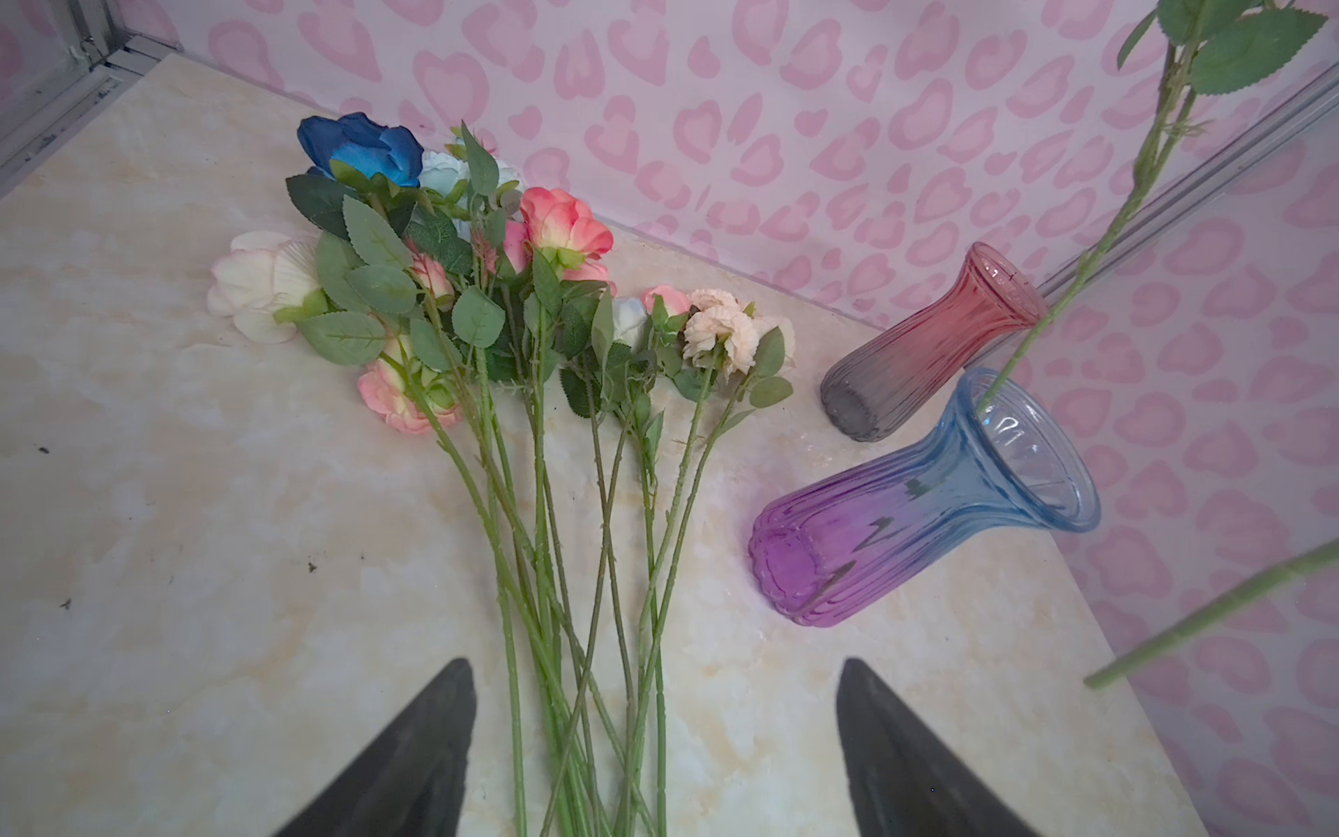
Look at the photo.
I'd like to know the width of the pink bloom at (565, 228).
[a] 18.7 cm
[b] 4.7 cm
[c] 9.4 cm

b

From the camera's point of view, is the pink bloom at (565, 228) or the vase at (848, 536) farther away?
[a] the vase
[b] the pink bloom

b

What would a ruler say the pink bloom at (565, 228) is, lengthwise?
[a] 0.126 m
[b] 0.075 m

b

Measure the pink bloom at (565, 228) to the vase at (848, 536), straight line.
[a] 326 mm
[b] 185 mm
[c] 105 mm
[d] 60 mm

a

